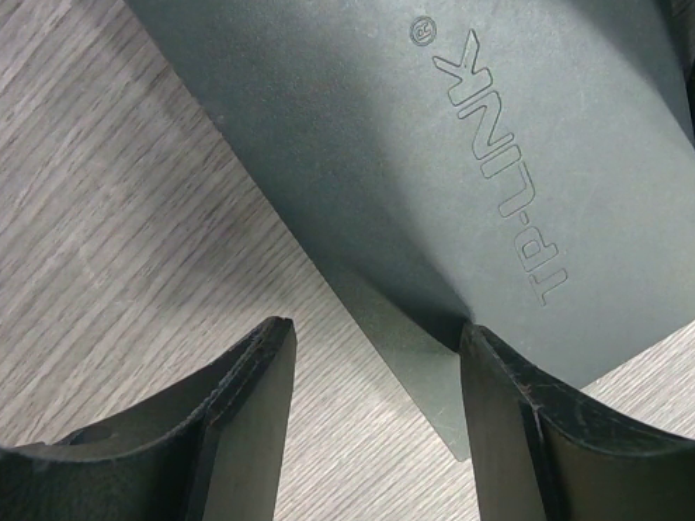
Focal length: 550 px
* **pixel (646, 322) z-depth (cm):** 16.2
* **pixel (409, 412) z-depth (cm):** 19.5
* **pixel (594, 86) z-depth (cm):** 12.3
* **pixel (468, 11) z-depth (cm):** 10.9
